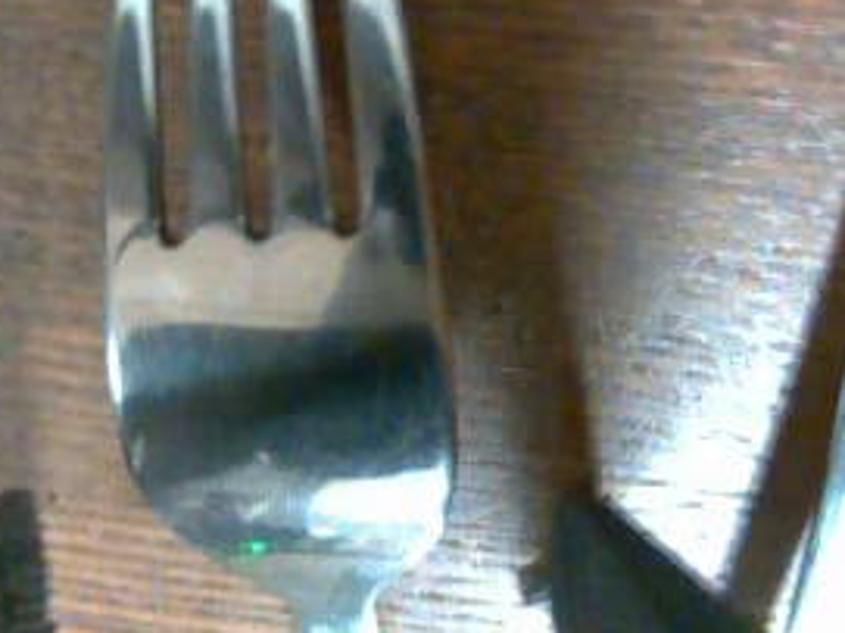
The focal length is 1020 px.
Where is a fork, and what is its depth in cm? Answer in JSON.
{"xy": [279, 344], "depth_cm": 7.6}
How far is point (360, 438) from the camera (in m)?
0.08
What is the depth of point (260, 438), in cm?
7.7
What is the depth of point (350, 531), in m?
0.08
